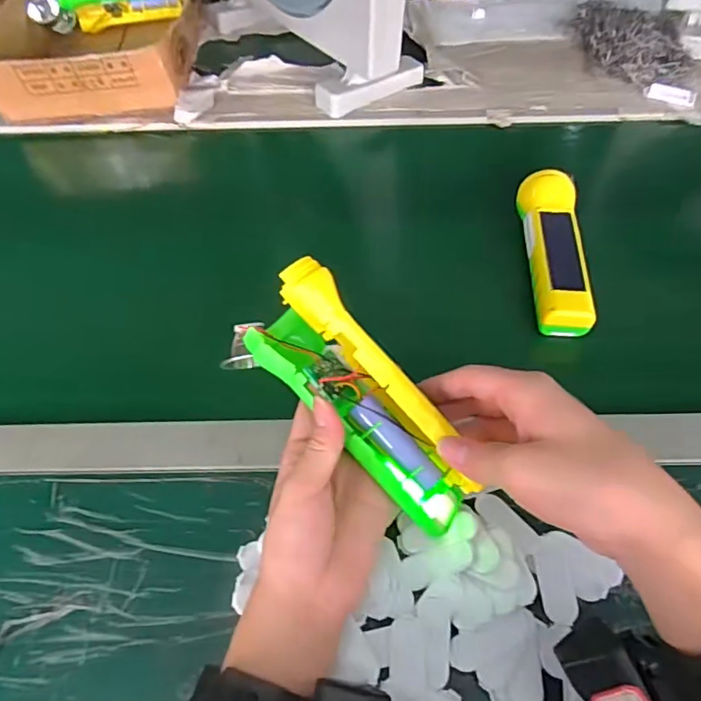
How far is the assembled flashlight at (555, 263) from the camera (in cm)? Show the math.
Edges: (541, 170), (569, 337)
Physical span ≈ 15.0 cm
Span in the image = √((569 - 541)² + (337 - 170)²) = 169 px
Focal length ≈ 540 px
Depth = focal length × physical span / span in the image = 540 × 15.0 / 169 = 47.9 cm
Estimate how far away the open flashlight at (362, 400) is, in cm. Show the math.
Edges: (236, 324), (461, 508)
Physical span ≈ 17.3 cm
Span in the image = √((461 - 236)² + (508 - 324)²) = 291 px
Depth = focal length × physical span / span in the image = 540 × 17.3 / 291 = 32.1 cm
